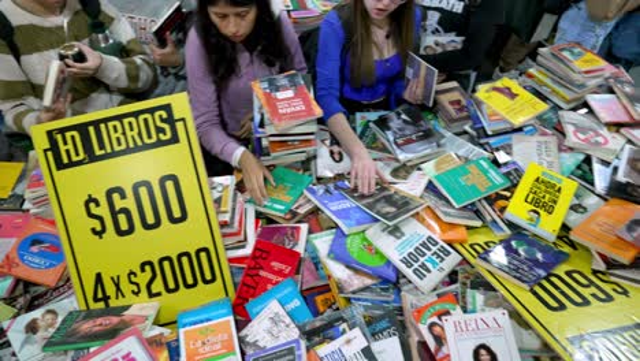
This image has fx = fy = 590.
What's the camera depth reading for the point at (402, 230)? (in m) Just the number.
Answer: 1.31
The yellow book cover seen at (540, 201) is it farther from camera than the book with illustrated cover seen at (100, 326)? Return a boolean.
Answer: True
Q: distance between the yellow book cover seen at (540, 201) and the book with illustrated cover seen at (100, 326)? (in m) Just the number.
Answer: 0.98
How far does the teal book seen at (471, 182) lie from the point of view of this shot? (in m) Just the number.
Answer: 1.41
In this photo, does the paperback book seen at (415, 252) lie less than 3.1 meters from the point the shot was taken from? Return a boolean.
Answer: True
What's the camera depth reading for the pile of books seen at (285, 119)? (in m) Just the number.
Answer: 1.35
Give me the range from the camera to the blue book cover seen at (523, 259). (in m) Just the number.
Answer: 1.26
